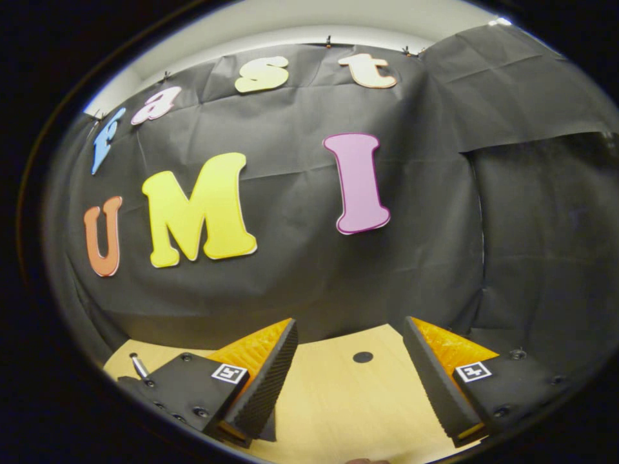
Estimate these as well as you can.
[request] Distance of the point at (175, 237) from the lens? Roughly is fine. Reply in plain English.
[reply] In camera coordinates, the point at (175, 237) has a depth of 530 millimeters.
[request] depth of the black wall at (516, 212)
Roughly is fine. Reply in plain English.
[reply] The black wall at (516, 212) is at a depth of 432 millimeters.
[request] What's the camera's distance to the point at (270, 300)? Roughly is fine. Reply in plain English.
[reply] The camera sees the point at (270, 300) at a depth of 565 millimeters.
